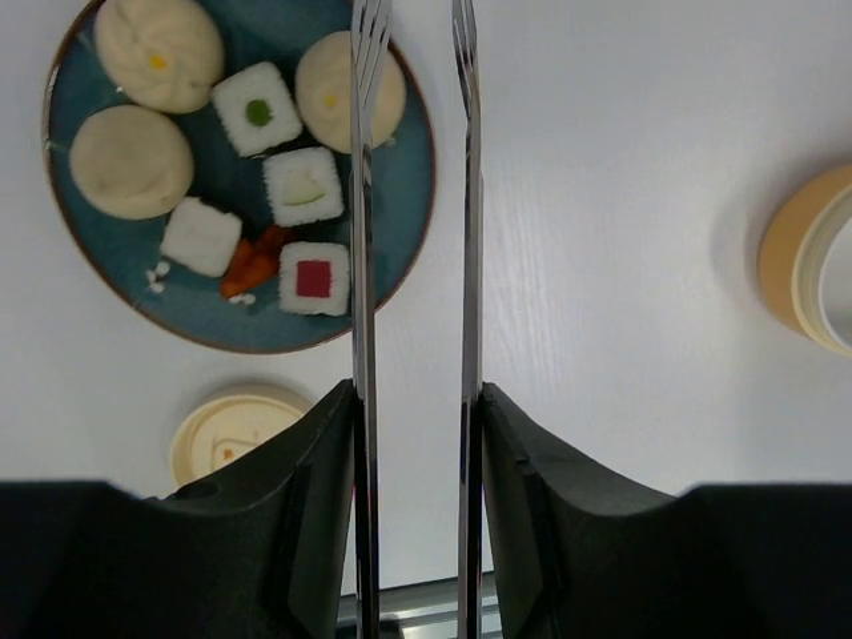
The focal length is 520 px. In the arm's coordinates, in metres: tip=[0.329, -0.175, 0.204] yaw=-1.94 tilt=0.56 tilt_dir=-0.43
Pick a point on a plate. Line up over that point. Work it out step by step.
Plate: pixel (261, 29)
Going straight down, the gripper lands at: (413, 273)
Gap right in the picture ≈ -0.082 m
Gap up in the picture ≈ 0.130 m
Picture right, in the arm's axes = (cos(yaw), sin(yaw)) = (cos(-1.94), sin(-1.94)) = (-0.361, -0.933)
Picture up, in the arm's axes = (-sin(yaw), cos(yaw)) = (0.933, -0.361)
Move = gap right · picture right + gap up · picture up = -0.082 · (-0.361, -0.933) + 0.130 · (0.933, -0.361) = (0.151, 0.030) m
New position = tip + move = (0.329, -0.175) + (0.151, 0.030) = (0.480, -0.145) m
Distance to move = √(0.151² + 0.030²) = 0.154 m
Already lined up (within 0.02 m)? 0.154 ≥ 0.02, so no
